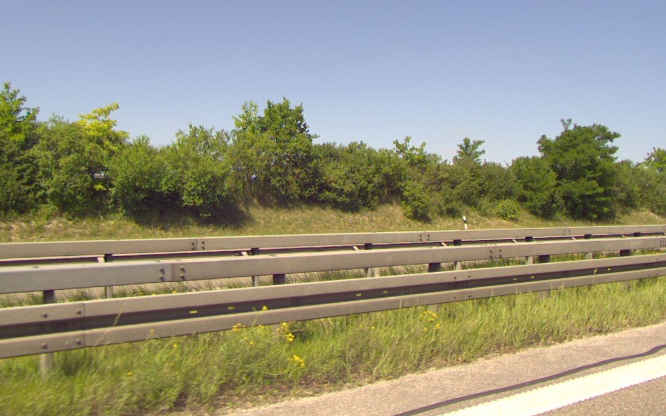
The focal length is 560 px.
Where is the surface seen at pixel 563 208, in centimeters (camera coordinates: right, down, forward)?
(2188, 4, 5726)

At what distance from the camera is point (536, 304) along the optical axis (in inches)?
251

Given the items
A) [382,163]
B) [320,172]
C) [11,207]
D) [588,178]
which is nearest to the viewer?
[11,207]

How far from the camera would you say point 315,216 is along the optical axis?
38252 mm

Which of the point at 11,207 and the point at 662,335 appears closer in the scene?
the point at 662,335

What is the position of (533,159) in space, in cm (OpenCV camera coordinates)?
(1810, -437, 5402)

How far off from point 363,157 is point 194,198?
597 inches

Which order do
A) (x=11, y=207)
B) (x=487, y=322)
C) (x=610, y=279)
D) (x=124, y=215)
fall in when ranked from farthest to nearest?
(x=124, y=215)
(x=11, y=207)
(x=610, y=279)
(x=487, y=322)

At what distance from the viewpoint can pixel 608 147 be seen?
58442mm

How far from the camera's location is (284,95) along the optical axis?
40.6 metres

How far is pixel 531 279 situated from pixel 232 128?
3360 cm

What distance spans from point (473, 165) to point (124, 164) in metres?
31.8

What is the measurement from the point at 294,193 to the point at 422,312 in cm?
3321

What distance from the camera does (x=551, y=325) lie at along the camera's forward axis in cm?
622

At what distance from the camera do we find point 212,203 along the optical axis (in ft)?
114

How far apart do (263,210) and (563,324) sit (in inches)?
1209

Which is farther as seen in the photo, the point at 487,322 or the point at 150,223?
the point at 150,223

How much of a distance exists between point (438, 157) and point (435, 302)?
46.0m

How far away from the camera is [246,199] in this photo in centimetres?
3667

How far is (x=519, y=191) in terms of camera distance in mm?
55406

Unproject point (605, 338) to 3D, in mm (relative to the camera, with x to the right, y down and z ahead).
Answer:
(2781, 1283, 6280)

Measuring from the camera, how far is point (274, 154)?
124 ft

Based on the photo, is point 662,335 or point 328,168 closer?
point 662,335
